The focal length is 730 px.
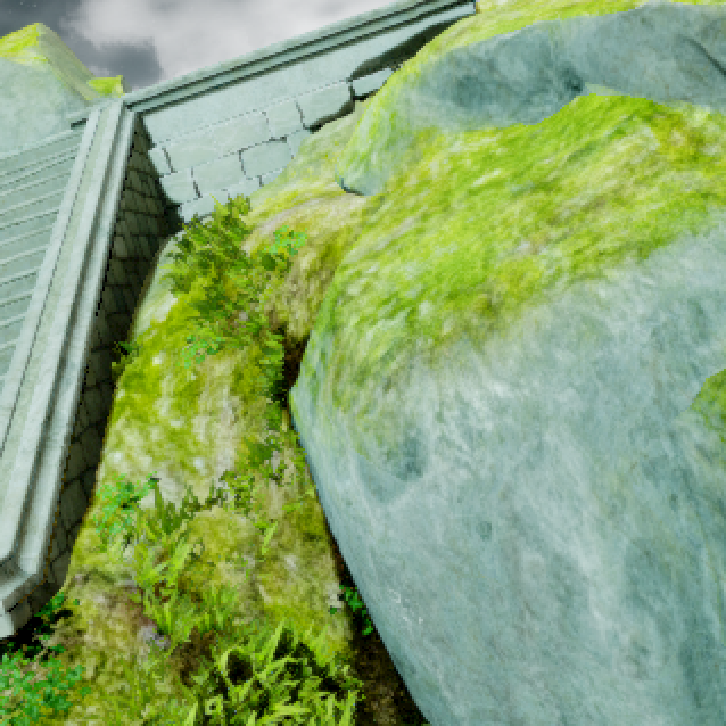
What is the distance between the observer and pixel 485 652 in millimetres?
4533

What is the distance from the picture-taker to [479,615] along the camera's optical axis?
4461mm

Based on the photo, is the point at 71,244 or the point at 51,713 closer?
the point at 51,713

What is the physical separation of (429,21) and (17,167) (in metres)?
6.11

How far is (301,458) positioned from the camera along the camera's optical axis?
603 cm

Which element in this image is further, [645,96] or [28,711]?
[645,96]

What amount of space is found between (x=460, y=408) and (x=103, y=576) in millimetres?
2970

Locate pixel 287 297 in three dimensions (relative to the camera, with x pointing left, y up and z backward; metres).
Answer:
(0.70, 0.66, -6.83)

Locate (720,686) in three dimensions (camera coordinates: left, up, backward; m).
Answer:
(-1.89, -1.65, -4.13)

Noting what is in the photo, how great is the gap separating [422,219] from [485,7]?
19.4ft

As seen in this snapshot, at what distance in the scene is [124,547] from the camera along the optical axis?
18.2ft

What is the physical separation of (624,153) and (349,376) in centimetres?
248

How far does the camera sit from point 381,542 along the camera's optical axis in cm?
459

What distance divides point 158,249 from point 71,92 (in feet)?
35.9

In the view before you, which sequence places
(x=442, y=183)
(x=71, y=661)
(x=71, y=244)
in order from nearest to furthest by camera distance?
(x=71, y=661) → (x=442, y=183) → (x=71, y=244)

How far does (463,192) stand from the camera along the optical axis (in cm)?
595

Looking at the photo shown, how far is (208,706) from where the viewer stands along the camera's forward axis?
484 cm

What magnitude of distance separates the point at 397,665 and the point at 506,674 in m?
0.93

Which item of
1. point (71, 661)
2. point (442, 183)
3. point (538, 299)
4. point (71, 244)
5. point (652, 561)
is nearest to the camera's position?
point (652, 561)

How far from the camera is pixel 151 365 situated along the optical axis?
278 inches

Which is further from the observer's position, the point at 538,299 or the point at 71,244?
the point at 71,244

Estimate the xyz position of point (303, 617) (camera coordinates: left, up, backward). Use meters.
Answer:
(0.41, -1.73, -5.50)

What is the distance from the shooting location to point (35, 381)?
636 centimetres
